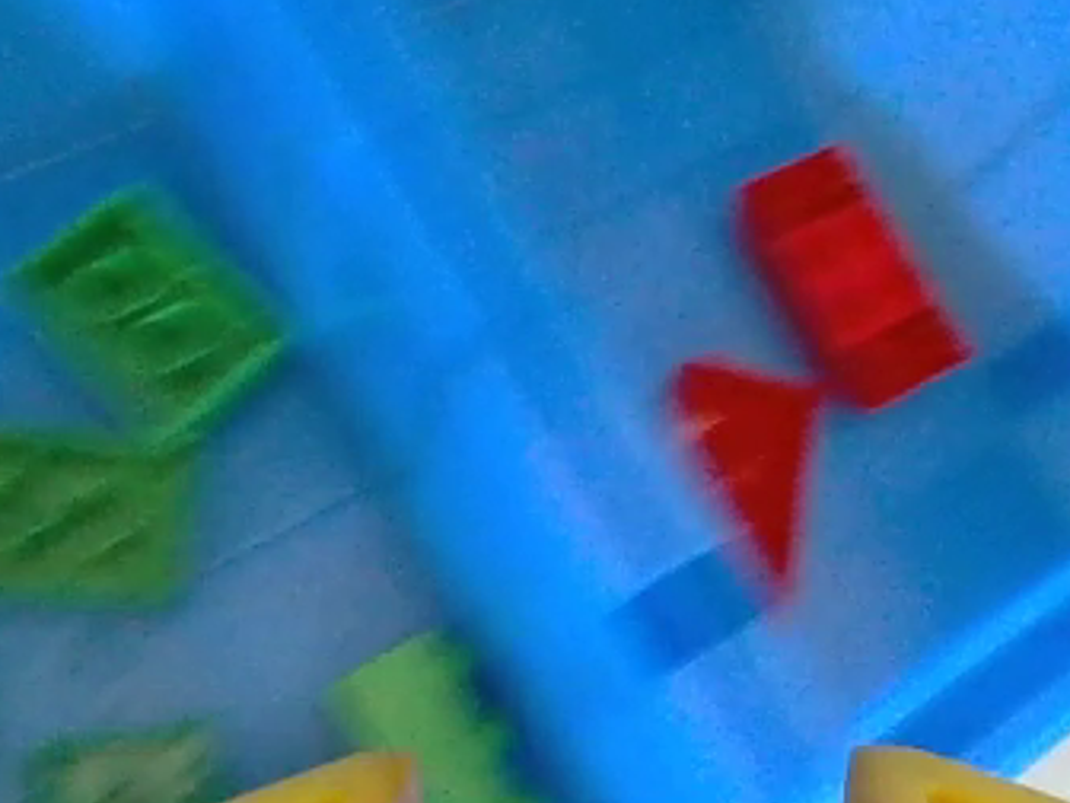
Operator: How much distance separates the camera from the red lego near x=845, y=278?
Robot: Approximately 309 millimeters
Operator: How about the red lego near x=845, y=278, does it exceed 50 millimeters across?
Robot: Nope
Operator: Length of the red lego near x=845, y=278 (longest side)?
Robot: Approximately 64 millimeters
